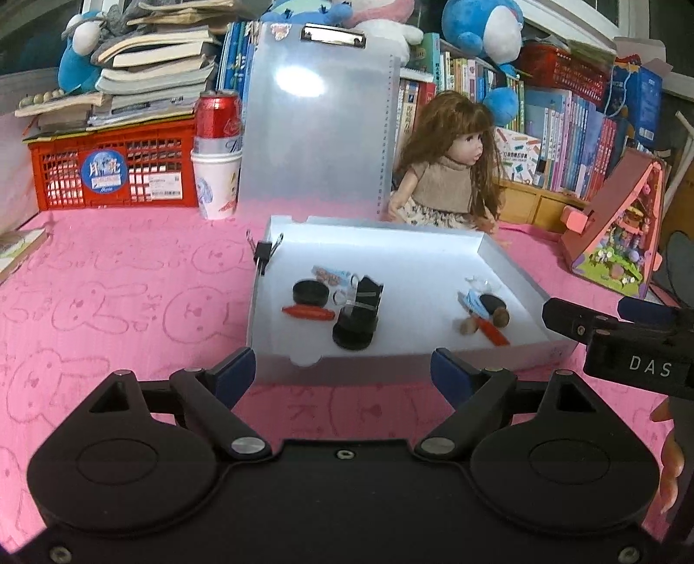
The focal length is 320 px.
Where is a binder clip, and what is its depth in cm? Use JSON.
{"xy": [358, 320], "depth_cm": 26.5}
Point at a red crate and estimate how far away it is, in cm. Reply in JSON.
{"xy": [155, 147], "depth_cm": 41.0}
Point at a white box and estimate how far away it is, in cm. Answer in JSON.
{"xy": [423, 267], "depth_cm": 37.8}
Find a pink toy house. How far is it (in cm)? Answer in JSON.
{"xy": [608, 243], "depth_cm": 40.2}
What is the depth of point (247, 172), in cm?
42.4
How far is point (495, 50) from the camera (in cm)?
45.8
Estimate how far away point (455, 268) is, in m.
0.388
